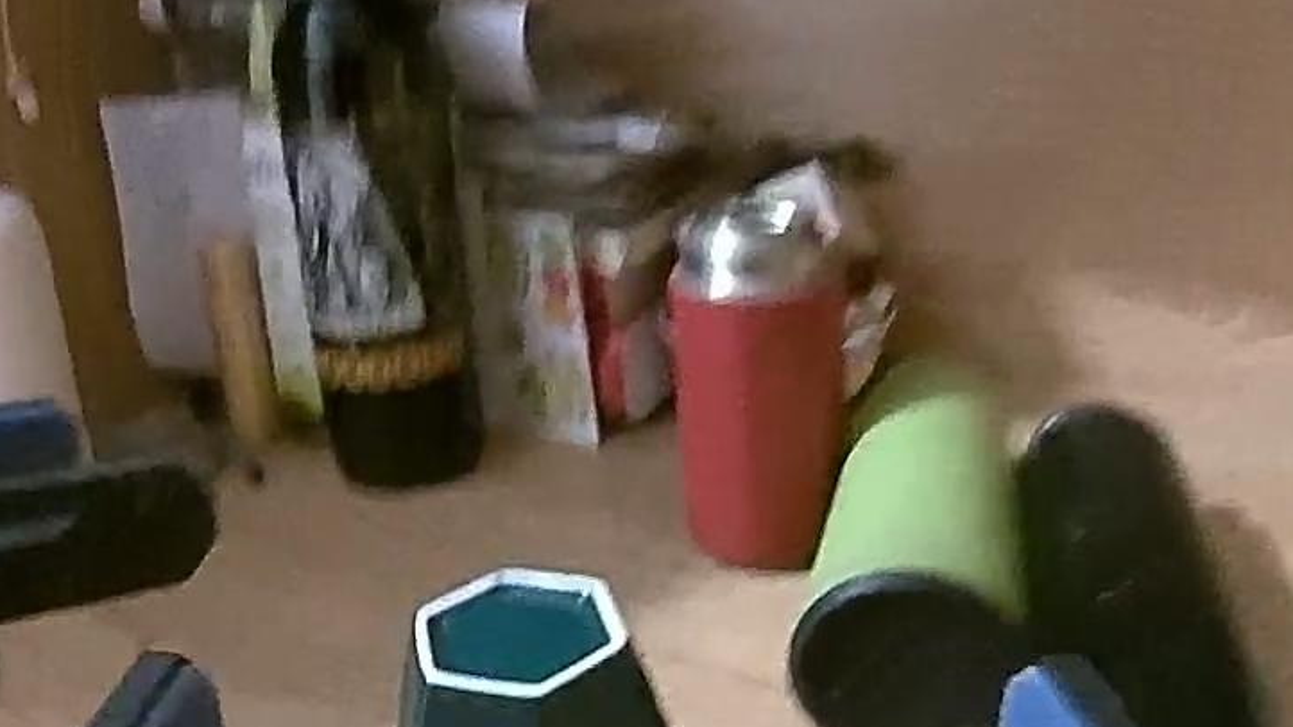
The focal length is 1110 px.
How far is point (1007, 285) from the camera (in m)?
0.514
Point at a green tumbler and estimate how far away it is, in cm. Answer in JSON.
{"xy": [910, 634], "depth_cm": 28.2}
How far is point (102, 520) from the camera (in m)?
0.139
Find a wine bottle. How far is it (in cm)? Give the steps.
Location: (362, 77)
Endpoints: (287, 155), (454, 131)
Size in pixels = sqrt((454 - 287)^2 + (155 - 131)^2) = 169 px
Real size: about 7.0 cm
Depth = focal length * real size / size in pixels = 1110 * 7.0 / 169 = 46.0 cm
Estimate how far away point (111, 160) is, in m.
0.534
